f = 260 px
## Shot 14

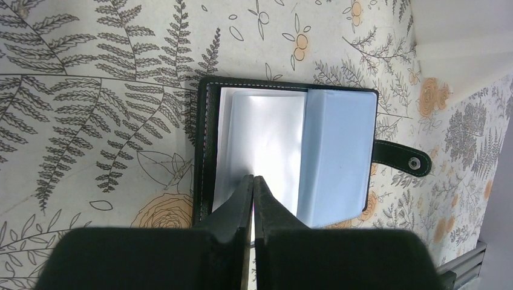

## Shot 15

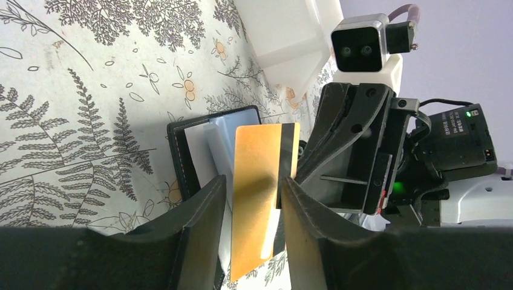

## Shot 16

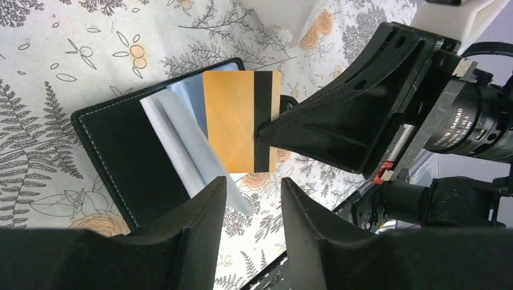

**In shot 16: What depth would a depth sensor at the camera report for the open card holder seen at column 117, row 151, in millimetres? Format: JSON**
{"value_mm": 148}

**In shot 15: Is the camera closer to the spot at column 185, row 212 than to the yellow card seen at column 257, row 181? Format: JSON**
{"value": true}

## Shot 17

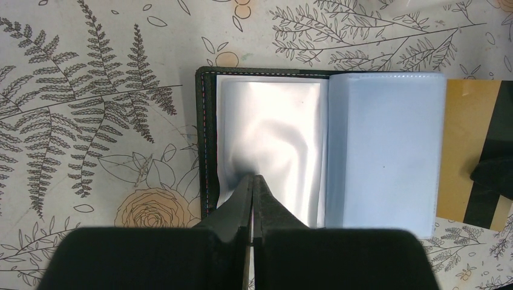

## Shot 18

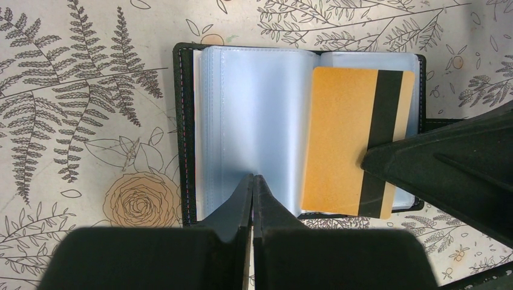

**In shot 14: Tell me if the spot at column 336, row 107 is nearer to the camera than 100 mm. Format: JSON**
{"value": false}

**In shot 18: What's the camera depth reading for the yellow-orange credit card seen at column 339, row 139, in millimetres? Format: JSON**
{"value_mm": 148}

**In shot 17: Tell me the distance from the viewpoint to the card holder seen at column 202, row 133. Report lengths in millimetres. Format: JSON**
{"value_mm": 142}

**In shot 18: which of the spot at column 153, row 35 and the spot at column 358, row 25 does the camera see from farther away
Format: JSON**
{"value": "spot at column 358, row 25"}

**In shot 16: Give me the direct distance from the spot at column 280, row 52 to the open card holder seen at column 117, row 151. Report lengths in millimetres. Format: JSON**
{"value_mm": 194}

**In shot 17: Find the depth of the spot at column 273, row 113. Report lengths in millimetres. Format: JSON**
{"value_mm": 145}

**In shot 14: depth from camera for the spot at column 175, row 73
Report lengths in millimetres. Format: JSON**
{"value_mm": 122}

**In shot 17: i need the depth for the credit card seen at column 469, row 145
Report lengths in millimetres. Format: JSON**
{"value_mm": 149}

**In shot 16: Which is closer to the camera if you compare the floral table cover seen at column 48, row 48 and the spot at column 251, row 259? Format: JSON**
{"value": "floral table cover seen at column 48, row 48"}

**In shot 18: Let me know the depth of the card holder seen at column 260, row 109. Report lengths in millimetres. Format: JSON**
{"value_mm": 142}

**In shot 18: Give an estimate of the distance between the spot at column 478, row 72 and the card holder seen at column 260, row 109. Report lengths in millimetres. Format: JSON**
{"value_mm": 170}

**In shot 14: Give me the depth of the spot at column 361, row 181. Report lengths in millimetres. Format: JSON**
{"value_mm": 202}

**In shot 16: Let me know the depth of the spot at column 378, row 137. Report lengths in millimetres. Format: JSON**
{"value_mm": 176}

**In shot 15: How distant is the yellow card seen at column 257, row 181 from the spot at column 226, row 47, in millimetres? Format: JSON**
{"value_mm": 158}

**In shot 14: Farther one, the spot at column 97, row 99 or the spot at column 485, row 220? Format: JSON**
{"value": "spot at column 485, row 220"}

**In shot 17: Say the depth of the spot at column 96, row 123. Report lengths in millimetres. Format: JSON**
{"value_mm": 133}

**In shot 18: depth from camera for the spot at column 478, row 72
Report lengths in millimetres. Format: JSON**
{"value_mm": 188}

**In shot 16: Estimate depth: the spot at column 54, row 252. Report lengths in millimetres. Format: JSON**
{"value_mm": 32}

